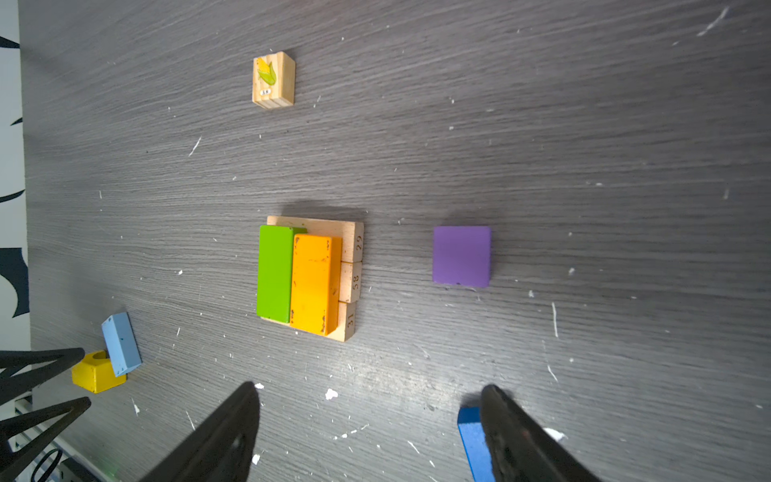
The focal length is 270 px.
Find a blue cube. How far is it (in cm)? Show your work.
Position in the image: (116, 328)
Edges: (112, 315), (129, 372)
Size in the image = √((129 − 112)² + (372 − 315)²) = 59 px
Real size ≈ 6.3 cm
Distance = focal length × real size / size in the image = 270 × 6.3 / 59 = 28.8 cm
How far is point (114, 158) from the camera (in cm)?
31.8
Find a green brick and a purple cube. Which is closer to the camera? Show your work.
Green brick: at (277, 236), depth ≈ 18.1 cm
Purple cube: at (461, 243), depth ≈ 14.5 cm
Depths: 14.5 < 18.1
Closer to the camera: purple cube
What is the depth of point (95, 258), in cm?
34.6
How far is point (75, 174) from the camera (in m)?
0.362
